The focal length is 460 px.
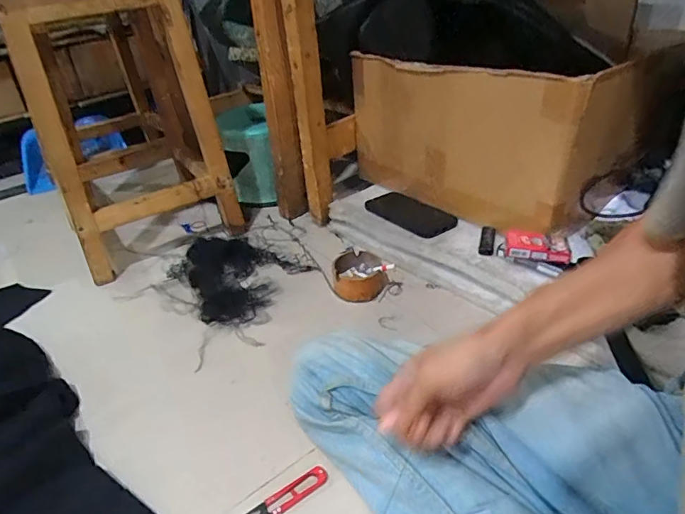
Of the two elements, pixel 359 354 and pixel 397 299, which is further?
pixel 397 299

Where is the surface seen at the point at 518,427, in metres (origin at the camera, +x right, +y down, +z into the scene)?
(0.158, 0.154, 0.431)

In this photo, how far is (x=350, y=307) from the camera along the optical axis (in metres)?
0.75

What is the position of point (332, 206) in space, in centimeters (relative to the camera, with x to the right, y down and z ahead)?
(-2.1, -9.8, 90.5)

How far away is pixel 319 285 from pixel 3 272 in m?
0.83

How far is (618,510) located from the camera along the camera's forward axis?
14.66 inches

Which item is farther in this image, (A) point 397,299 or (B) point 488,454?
(A) point 397,299

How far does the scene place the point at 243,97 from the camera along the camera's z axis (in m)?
1.32

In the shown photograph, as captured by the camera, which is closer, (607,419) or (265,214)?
(607,419)

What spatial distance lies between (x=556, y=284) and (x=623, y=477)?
0.16m

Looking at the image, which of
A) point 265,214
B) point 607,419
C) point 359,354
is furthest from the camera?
point 265,214

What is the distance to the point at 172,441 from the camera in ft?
1.85

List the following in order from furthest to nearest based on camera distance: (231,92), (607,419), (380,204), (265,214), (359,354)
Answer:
(231,92) → (265,214) → (380,204) → (359,354) → (607,419)

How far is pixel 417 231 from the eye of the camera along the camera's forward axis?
801 mm

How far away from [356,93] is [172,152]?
0.52 metres

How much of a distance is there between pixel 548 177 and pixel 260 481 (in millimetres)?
544

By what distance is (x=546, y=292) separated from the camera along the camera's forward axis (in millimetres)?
414

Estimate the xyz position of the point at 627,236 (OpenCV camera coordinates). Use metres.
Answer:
(0.239, -0.018, 0.409)

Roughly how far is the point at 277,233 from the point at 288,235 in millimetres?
25

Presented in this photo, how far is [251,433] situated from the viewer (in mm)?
570

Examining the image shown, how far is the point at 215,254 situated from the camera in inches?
34.17

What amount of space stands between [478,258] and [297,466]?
401mm

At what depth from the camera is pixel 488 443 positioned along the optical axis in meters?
0.43
